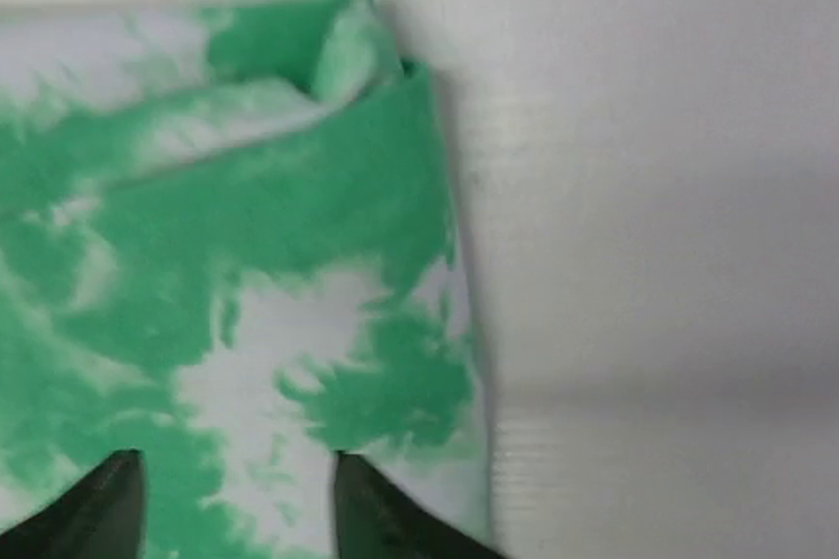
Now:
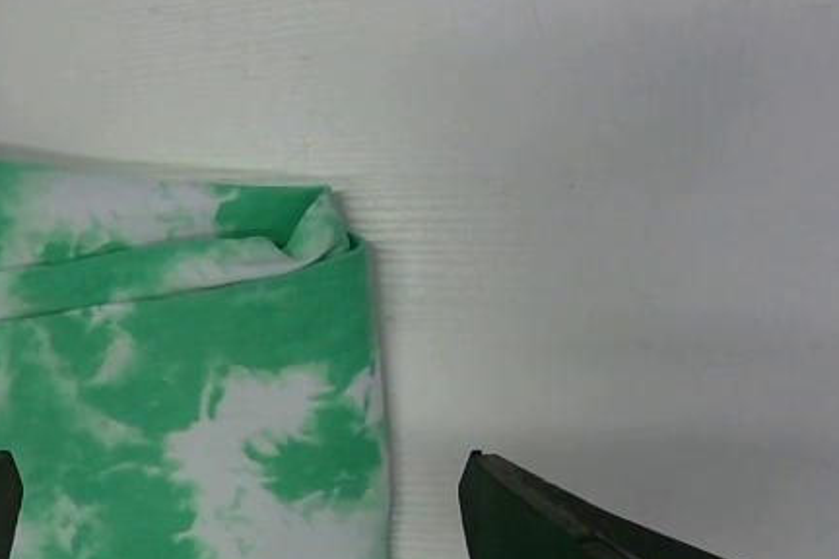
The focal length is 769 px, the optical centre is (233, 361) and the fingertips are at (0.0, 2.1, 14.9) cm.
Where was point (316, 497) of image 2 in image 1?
[381, 445]
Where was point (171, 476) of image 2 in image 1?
[187, 425]
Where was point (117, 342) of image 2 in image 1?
[91, 251]
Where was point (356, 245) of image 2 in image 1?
[413, 73]
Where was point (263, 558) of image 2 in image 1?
[314, 527]
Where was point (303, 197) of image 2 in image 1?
[329, 7]
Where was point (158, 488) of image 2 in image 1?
[172, 440]
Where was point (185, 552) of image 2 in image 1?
[214, 521]
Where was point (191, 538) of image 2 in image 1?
[220, 504]
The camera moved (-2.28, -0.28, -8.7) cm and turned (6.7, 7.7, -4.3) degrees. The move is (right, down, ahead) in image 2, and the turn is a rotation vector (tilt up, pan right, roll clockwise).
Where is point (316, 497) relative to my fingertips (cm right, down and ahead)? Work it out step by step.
In image 1: (381, 445)
Lens distortion: small
With the camera's turn undone = (381, 445) rotated by (-6.7, -7.7, 4.3) degrees = (268, 543)
Disparity in x = 268 - 316 = -48 px
Pixels from centre = 268 - 233 = 35 px
Depth = (focal length * move right - pixels from centre * move ahead) / disparity = (769 * (-2.28) - 35 * (-8.7)) / (-48) = (-1753.32 - (-304.5)) / (-48) = -1448.82 / (-48) = 30.2 cm
Right of the camera = (x - centre x) * depth / focal length = (316 - 233) * 30.2 / 769 = 3.3 cm
Down from the camera = (y - centre y) * depth / focal length = (497 - 361) * 30.2 / 769 = 5.3 cm
From the fingertips = (right, down, depth) - fingertips = (3.3, 5.3, 30.2) - (0.0, 2.1, 14.9) = (3.3, 3.2, 15.3) cm
Between the fingers? no
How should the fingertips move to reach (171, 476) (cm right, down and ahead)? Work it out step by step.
In image 1: (187, 425)
Lens distortion: small
With the camera's turn undone = (187, 425) rotated by (-6.7, -7.7, 4.3) degrees = (72, 511)
Disparity in x = 72 - 171 = -99 px
Pixels from centre = 72 - 233 = -161 px
Depth = (focal length * move right - pixels from centre * move ahead) / disparity = (769 * (-2.28) - (-161) * (-8.7)) / (-99) = (-1753.32 - 1400.7) / (-99) = -3154.02 / (-99) = 31.9 cm
Right of the camera = (x - centre x) * depth / focal length = (171 - 233) * 31.9 / 769 = -2.6 cm
Down from the camera = (y - centre y) * depth / focal length = (476 - 361) * 31.9 / 769 = 4.8 cm
From the fingertips = (right, down, depth) - fingertips = (-2.6, 4.8, 31.9) - (0.0, 2.1, 14.9) = (-2.6, 2.7, 17.0) cm
Between the fingers? no
